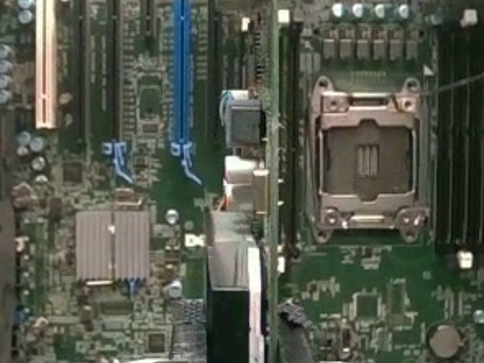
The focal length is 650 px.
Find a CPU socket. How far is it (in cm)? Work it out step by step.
Location: (366, 140)
Edges: (366, 228), (369, 92)
Apparent size = sqrt((369 - 366)**2 + (228 - 92)**2) = 136 px
Physical size ~ 8.4 cm
Depth = focal length * physical size / apparent size = 650 * 8.4 / 136 = 40.1 cm
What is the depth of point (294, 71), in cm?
39.9
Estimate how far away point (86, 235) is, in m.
0.392
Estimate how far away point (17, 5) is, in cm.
39.3
